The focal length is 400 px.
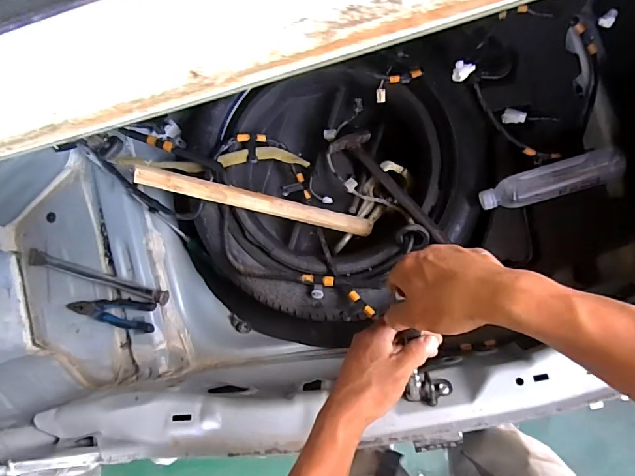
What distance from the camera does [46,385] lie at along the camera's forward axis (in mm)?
688

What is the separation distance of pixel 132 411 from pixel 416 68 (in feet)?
2.38

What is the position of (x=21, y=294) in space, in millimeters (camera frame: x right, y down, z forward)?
(-616, 118, 794)

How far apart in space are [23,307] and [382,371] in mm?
789

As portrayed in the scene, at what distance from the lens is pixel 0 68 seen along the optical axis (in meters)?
0.73

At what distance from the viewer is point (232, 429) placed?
1.747 feet

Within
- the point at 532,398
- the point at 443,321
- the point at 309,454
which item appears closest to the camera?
the point at 443,321

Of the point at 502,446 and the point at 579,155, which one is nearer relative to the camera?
the point at 502,446

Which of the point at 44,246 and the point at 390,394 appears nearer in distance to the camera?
the point at 390,394

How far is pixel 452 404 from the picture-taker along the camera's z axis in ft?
1.67

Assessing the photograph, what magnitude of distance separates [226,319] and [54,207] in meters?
0.42

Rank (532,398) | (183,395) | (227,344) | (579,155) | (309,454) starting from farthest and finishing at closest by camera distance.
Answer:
1. (227,344)
2. (579,155)
3. (183,395)
4. (532,398)
5. (309,454)

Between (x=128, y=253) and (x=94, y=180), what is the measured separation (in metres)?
0.16

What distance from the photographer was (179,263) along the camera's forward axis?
79.1 cm

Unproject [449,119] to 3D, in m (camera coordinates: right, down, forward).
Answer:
(0.232, -0.209, 0.729)

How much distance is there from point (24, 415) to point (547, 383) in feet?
2.52

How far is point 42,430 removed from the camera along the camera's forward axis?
531mm

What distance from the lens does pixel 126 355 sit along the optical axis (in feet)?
2.50

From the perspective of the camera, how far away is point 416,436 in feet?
1.65

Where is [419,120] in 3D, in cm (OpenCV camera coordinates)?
(18.2, -21.2, 74.1)

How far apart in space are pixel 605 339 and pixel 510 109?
0.57m

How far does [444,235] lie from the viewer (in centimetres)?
69.6
